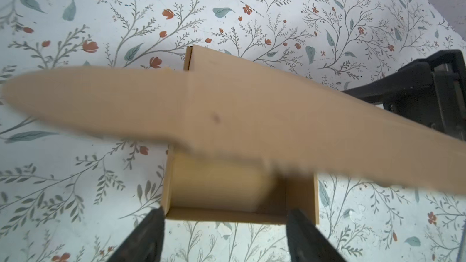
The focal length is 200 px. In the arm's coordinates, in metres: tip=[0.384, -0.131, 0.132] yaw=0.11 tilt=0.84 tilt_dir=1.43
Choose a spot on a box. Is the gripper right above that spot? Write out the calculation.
Box: at (213, 189)
Where the gripper would land: (197, 198)
Gap right in the image ≈ 0.017 m
Gap up in the image ≈ 0.008 m
Image right, in the arm's axes = (cos(yaw), sin(yaw)) = (cos(0.11), sin(0.11)) = (0.994, 0.110)
Image up, in the arm's axes = (-sin(yaw), cos(yaw)) = (-0.110, 0.994)
Move = gap right × image right + gap up × image up = 0.017 × (0.994, 0.110) + 0.008 × (-0.110, 0.994) = (0.016, 0.010) m
Target = tip + move = (0.384, -0.131) + (0.016, 0.010) = (0.400, -0.121) m
Length of the move = √(0.016² + 0.010²) = 0.019 m
Lined up (within 0.02 m)? 0.019 < 0.02, so yes
